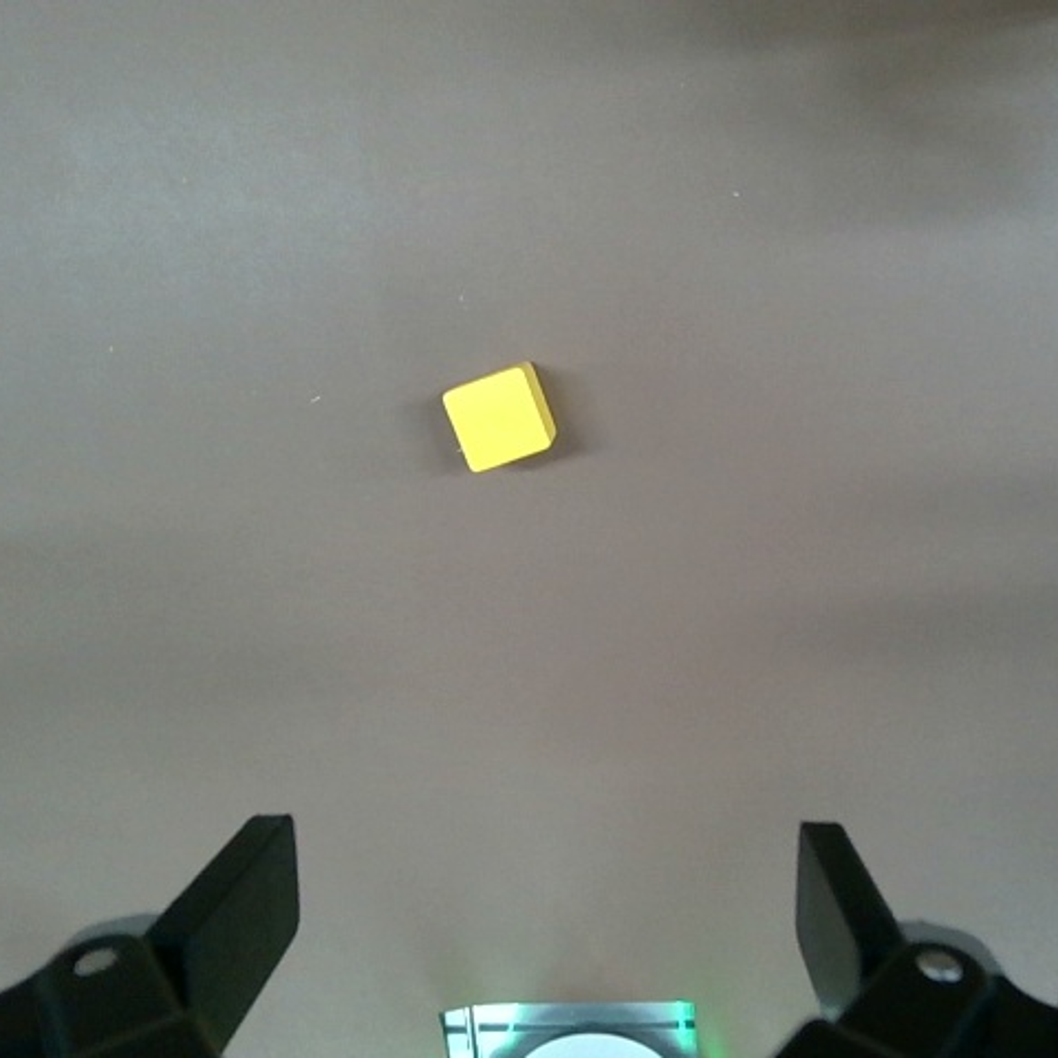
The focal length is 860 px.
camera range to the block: 489 mm.
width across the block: 58 mm.
